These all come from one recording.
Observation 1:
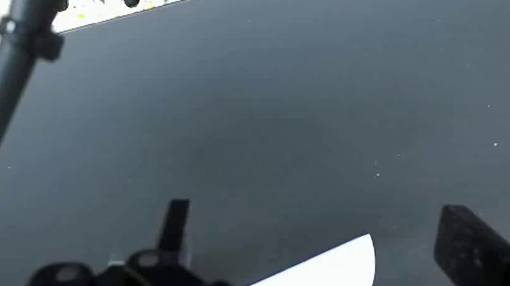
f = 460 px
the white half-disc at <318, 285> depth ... 53.0 centimeters
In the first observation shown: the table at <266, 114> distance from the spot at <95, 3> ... 94.8 centimeters
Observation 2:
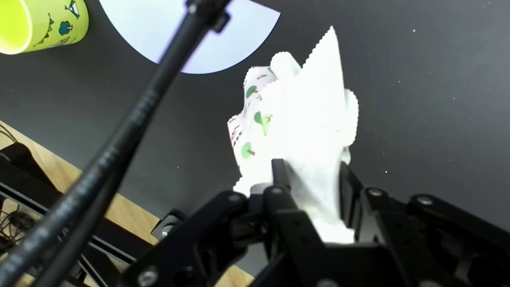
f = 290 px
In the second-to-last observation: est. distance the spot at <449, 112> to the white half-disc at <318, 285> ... 23.8 centimeters
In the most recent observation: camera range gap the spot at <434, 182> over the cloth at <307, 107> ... 25.6 centimeters
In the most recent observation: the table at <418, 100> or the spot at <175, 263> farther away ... The table at <418, 100>
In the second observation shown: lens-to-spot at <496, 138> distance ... 38.3 centimeters
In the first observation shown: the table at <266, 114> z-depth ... 46.6 centimeters
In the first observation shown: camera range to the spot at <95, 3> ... 123.2 centimeters
